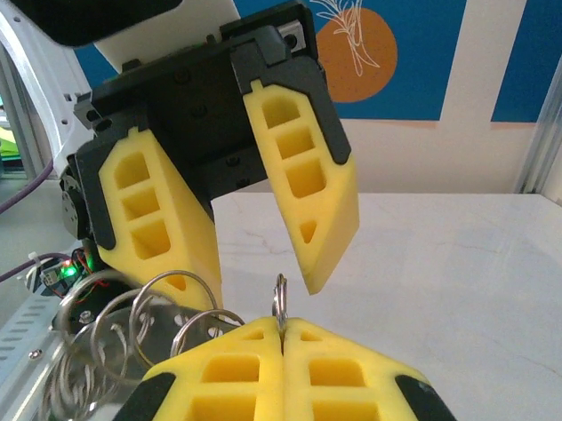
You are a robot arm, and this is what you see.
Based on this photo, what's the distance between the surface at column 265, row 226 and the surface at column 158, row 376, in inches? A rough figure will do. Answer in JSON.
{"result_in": 19}
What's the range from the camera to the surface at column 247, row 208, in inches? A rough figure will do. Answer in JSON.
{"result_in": 24}
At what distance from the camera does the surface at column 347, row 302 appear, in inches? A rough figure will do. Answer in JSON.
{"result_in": 16}
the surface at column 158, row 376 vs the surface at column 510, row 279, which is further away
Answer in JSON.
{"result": "surface at column 510, row 279"}
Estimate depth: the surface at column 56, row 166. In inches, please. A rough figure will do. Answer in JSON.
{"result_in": 14}
